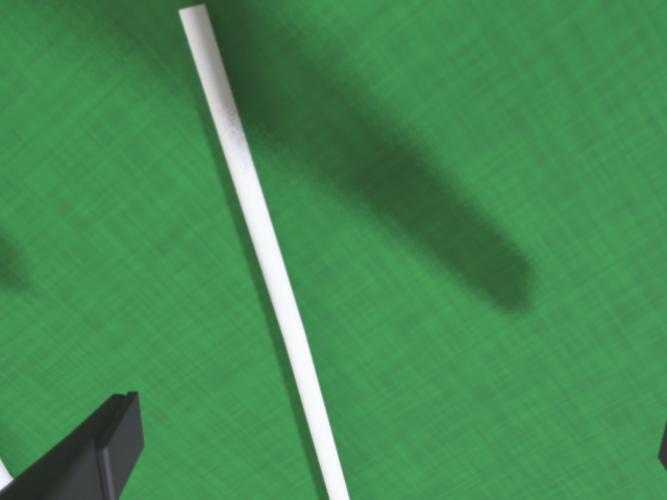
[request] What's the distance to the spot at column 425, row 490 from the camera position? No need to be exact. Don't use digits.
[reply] Fourteen centimetres
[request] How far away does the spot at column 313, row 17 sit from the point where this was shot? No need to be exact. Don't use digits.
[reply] Ten centimetres
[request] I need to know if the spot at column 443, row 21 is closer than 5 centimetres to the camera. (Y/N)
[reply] N
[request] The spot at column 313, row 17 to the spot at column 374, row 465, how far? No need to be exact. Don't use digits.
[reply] Nine centimetres
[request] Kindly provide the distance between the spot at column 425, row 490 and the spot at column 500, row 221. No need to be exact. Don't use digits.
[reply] Seven centimetres
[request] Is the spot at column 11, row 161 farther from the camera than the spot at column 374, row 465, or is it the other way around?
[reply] The spot at column 374, row 465
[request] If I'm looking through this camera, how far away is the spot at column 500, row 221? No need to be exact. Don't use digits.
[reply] Twelve centimetres
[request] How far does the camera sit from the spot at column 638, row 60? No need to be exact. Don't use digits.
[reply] Ten centimetres
